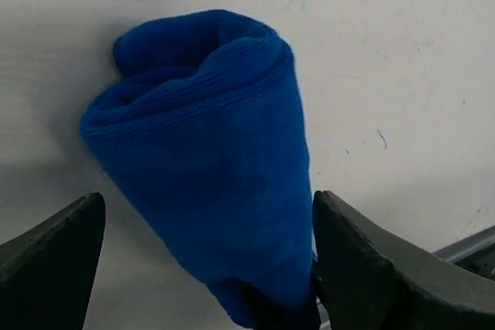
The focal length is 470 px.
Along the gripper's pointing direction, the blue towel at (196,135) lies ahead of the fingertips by 2.4 centimeters.
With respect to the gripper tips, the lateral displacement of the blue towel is 0.5 centimeters to the left.
